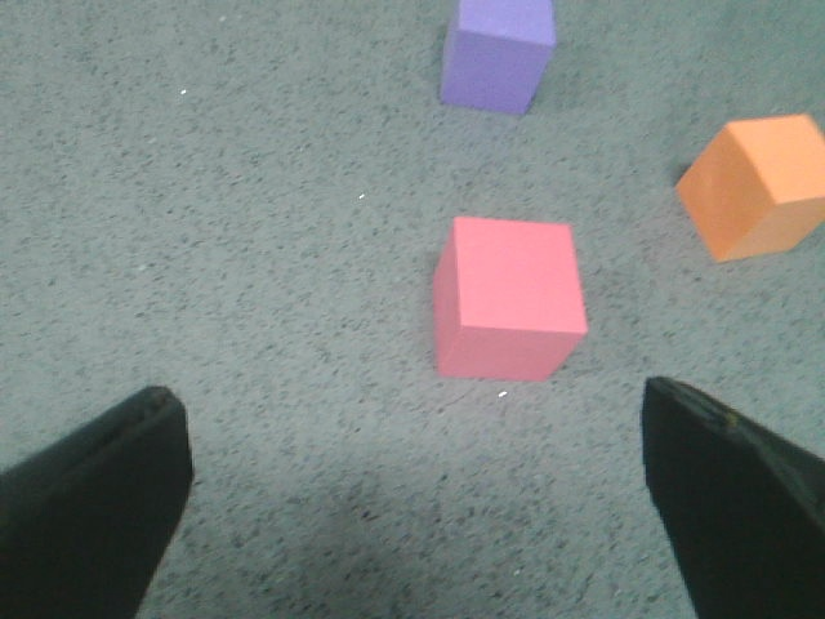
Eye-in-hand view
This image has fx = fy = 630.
Q: i wonder if the pinkish-red cube at (508, 302) is wider than 5 centimetres
Reply YES or NO.
A: YES
Q: How far back from the lens is the pinkish-red cube at (508, 302)? Write numbers in words.
A: twenty-nine centimetres
Q: The orange cube at (752, 192) — depth? Write numbers in words.
A: thirty-seven centimetres
